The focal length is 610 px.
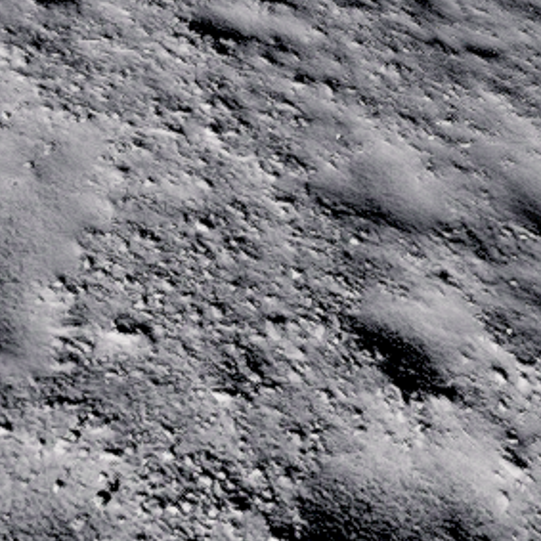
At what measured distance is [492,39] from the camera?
6297 millimetres

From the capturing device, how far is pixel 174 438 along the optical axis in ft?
9.49

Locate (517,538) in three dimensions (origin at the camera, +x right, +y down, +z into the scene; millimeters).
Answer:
(1175, 1251, 2879)

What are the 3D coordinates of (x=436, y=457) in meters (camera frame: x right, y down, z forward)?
(0.84, 0.92, 3.06)

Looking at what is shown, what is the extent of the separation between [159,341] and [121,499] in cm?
76

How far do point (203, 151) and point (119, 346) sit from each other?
5.11ft

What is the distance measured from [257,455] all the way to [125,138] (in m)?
2.23

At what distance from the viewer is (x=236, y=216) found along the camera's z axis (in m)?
3.82

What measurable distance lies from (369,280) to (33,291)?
1824 mm

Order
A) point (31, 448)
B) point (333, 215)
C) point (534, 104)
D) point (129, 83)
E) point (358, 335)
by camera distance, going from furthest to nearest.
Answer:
point (534, 104) → point (129, 83) → point (333, 215) → point (358, 335) → point (31, 448)

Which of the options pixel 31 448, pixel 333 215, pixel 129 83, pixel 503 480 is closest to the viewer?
pixel 31 448

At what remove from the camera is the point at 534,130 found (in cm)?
525

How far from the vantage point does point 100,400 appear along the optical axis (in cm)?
294

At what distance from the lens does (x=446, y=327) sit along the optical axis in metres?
3.59

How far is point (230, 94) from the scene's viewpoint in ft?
15.1

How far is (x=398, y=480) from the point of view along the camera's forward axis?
2.95 metres

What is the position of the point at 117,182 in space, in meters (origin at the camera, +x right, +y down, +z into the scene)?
(-0.89, -0.55, 3.80)

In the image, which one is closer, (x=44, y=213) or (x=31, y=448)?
(x=31, y=448)

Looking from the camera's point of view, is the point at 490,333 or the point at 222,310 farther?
the point at 490,333

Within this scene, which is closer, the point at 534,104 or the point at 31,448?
the point at 31,448

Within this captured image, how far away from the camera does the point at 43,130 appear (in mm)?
3947

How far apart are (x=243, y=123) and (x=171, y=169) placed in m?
0.75

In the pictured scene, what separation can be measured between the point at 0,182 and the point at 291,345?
6.10 feet
